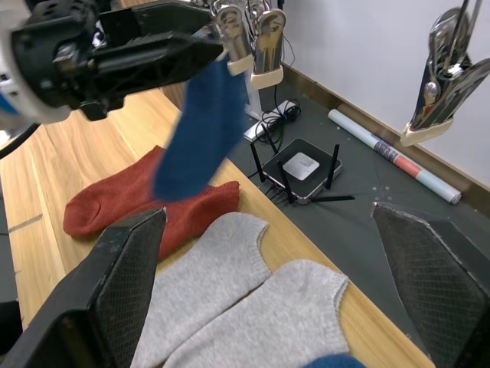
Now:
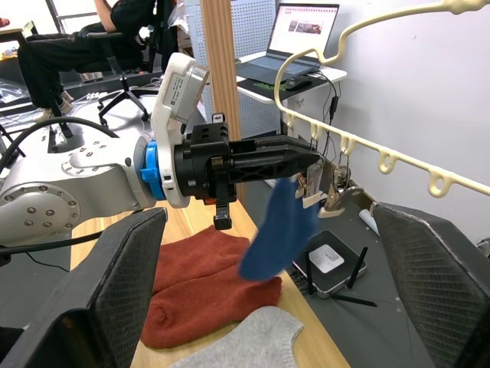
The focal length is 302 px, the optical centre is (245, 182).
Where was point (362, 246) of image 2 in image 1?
[334, 145]
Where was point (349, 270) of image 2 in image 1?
[325, 172]
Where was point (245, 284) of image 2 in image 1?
[199, 198]
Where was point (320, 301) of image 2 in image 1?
[301, 207]
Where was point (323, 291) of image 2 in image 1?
[303, 197]
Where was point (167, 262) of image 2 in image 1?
[113, 195]
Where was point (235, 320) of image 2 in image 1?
[195, 235]
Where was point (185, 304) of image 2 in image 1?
hidden
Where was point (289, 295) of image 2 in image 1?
[250, 197]
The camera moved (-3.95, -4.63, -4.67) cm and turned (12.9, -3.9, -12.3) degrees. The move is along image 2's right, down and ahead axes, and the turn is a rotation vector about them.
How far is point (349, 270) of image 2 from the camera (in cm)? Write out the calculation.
Same point in image 1: (325, 172)
Lens distortion: small
Corrected for the turn = (325, 172) rotated by (-12.9, 3.9, 12.3) degrees = (342, 261)
Shift in y = 261 - 270 = -9 px, too small to triangulate
Estimated depth: about 108.6 cm
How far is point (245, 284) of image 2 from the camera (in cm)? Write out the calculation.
Same point in image 1: (199, 198)
Lens distortion: small
Corrected for the turn = (199, 198) rotated by (-12.9, 3.9, 12.3) degrees = (209, 259)
Shift in x = 209 - 245 = -36 px
Pixels from centre = 209 - 245 = -36 px
Depth = (focal length * move right - pixels from centre * move ahead) / shift = (302 * (-3.95) - (-36) * (-4.67)) / (-36) = (-1192.9 - 168.12) / (-36) = -1361.02 / (-36) = 37.8 cm
